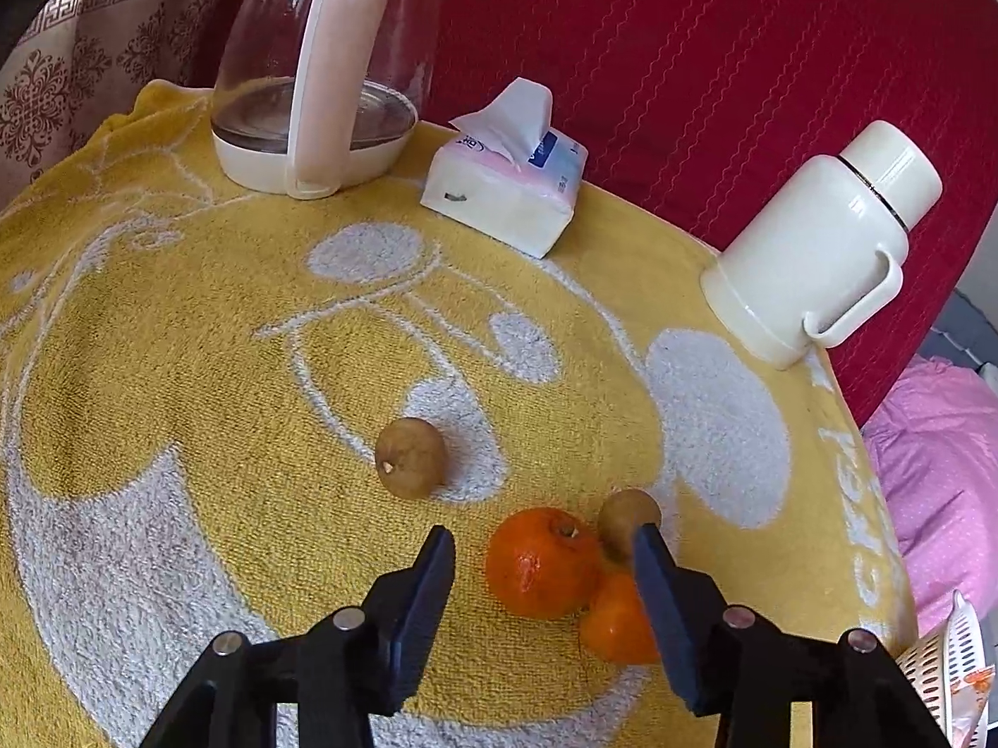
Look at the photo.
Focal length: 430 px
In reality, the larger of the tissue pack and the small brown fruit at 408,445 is the tissue pack.
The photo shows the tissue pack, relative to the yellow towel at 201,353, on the right.
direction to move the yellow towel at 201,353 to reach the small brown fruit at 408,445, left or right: right
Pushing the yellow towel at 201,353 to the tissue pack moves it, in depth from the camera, farther
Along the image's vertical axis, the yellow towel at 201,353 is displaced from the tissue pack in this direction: down.
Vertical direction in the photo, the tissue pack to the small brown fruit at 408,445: down.
